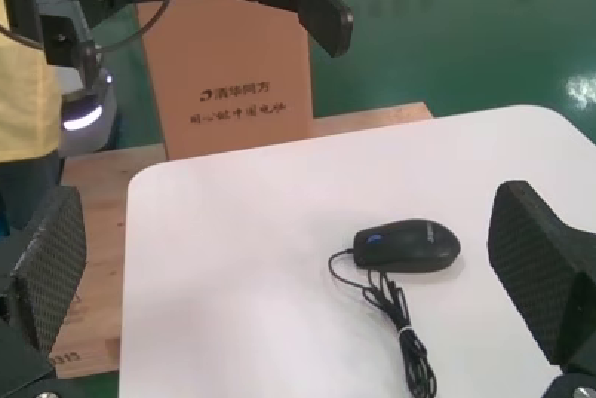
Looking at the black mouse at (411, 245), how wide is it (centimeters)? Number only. 4.4
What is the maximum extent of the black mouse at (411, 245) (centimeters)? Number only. 8.9
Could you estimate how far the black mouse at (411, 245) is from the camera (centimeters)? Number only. 54.6
